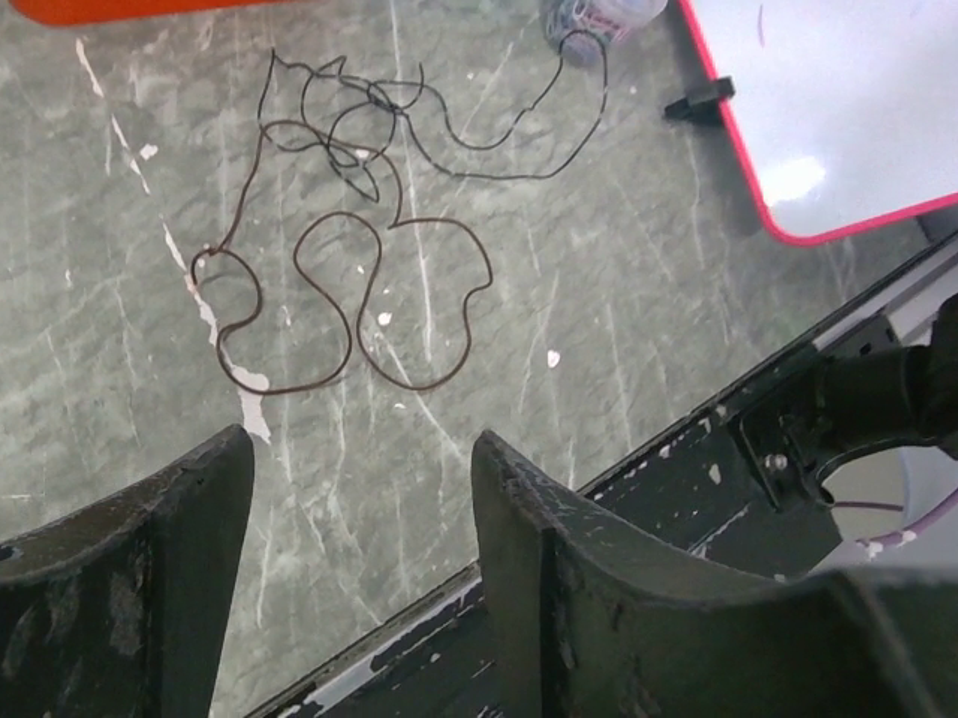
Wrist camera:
Relative to the end effector, the whiteboard at (871,112) falls on the right.
Projected onto the approach axis, the distance from the fingertips to the whiteboard at (871,112) comes to 0.300 meters.
